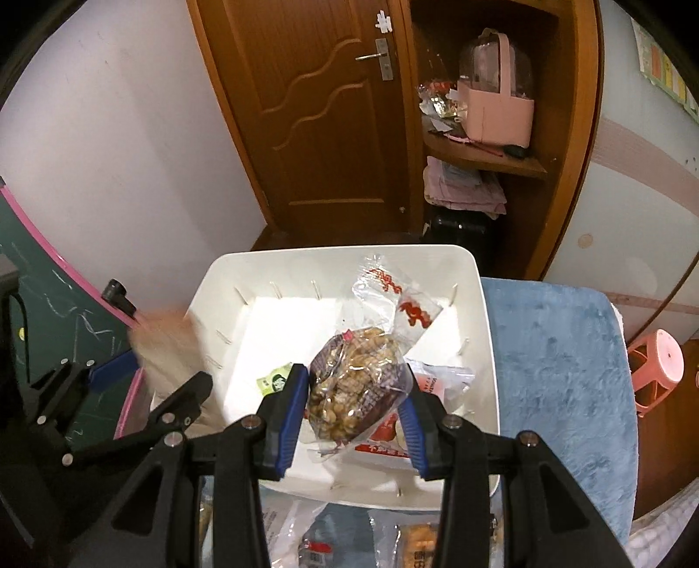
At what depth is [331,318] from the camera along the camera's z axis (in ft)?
1.106

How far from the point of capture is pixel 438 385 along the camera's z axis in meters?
0.204

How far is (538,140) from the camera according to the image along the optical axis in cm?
43.9

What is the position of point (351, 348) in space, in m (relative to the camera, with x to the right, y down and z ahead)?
(0.001, 0.019, 0.106)

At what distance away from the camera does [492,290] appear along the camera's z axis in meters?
0.322

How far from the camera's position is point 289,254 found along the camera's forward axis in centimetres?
30.3

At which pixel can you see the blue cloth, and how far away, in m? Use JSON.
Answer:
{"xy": [563, 376], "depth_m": 0.232}

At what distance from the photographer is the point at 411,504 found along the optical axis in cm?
14.3

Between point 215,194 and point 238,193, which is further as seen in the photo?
point 238,193

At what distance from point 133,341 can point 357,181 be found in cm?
127.5

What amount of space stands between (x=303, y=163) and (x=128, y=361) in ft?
4.239

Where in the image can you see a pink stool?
(655, 372)

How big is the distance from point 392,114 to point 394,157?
0.706 feet

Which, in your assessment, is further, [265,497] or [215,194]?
[215,194]

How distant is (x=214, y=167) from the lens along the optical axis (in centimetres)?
102.8

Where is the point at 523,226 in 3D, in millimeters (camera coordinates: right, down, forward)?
(490, -212, 619)

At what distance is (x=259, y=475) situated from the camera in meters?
0.063

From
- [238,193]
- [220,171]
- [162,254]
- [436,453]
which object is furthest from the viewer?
[238,193]

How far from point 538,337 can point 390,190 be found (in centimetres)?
113.8
